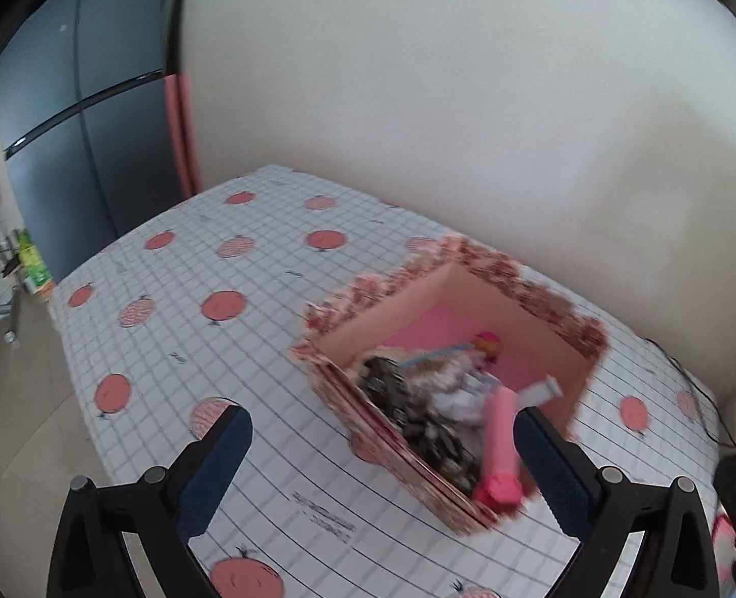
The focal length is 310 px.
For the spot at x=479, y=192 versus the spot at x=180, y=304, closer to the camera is the spot at x=180, y=304.
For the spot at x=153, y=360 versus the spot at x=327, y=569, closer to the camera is the spot at x=327, y=569.
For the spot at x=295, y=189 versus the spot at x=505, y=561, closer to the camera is the spot at x=505, y=561.
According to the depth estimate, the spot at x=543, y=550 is 19.5 cm from the camera.
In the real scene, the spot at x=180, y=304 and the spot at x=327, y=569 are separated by 40.5 cm, point to point.
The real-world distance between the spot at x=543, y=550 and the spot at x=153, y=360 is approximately 51.6 cm.
